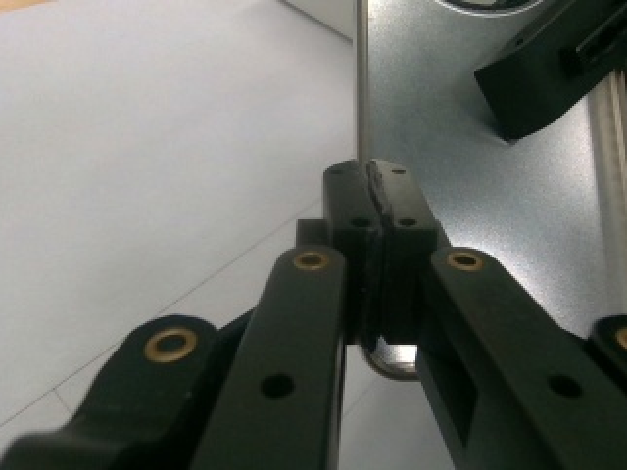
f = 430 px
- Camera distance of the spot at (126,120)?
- It's about 11.1 in away.
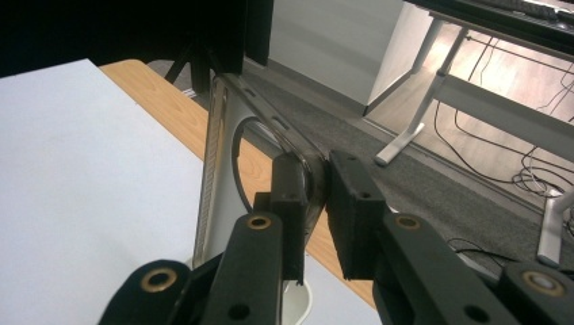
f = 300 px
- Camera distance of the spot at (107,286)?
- It's about 11.8 in away.
